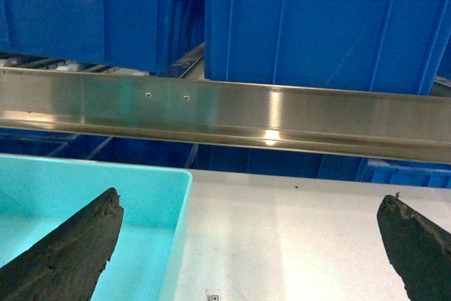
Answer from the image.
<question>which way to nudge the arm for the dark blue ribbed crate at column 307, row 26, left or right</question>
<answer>Right</answer>
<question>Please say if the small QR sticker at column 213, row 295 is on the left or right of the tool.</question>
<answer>Left</answer>
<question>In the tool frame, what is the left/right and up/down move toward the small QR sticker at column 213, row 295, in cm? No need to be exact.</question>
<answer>Left 2 centimetres, down 27 centimetres</answer>
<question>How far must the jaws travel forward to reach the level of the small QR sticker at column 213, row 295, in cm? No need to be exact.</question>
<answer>13 centimetres</answer>
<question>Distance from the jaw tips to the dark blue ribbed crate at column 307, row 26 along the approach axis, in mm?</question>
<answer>355 millimetres</answer>
